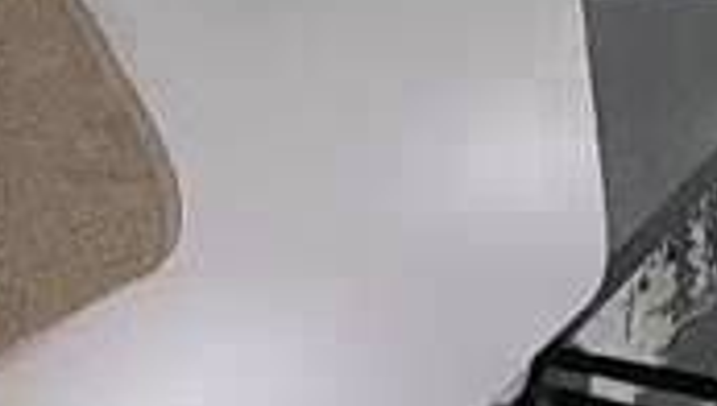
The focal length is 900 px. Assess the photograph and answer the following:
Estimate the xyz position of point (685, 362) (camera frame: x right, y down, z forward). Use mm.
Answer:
(1071, 535, 3347)

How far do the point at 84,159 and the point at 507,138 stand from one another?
351mm

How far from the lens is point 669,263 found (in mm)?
3153

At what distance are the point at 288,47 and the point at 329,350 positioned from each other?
0.159m

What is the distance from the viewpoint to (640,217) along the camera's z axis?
2.948m

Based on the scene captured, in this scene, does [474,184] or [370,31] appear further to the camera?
[474,184]

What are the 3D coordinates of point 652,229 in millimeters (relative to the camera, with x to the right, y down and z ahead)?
(880, 79, 3032)

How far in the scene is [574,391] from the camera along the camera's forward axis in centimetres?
252.0

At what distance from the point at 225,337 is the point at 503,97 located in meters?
0.267

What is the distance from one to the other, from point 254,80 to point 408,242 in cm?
15.3

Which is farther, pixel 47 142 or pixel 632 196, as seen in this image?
pixel 632 196

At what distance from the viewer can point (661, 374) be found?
82.96 inches

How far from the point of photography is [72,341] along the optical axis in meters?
0.350

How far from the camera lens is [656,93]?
298.8 cm

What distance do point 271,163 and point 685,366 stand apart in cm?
316.7

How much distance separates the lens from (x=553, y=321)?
26.48 inches

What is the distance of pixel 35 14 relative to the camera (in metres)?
0.294

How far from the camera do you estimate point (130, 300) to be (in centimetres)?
37.3

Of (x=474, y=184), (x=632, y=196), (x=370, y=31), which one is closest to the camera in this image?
(x=370, y=31)

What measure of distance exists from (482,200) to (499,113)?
5.7 centimetres

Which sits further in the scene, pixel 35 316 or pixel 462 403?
pixel 462 403

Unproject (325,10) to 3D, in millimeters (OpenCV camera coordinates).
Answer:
(-18, -97, 457)

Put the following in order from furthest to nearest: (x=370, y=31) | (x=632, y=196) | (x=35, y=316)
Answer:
(x=632, y=196), (x=370, y=31), (x=35, y=316)
